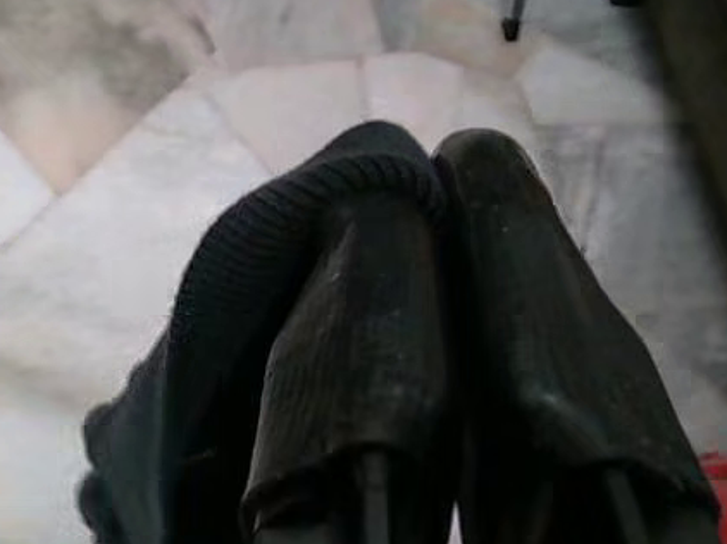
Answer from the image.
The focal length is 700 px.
The spot at pixel (x=219, y=185) appears at a camera distance of 0.854 m.
From the viewpoint of this photo, the spot at pixel (x=514, y=126) is 0.983 m away.
The camera is separated from the spot at pixel (x=233, y=314) by 0.083 m.
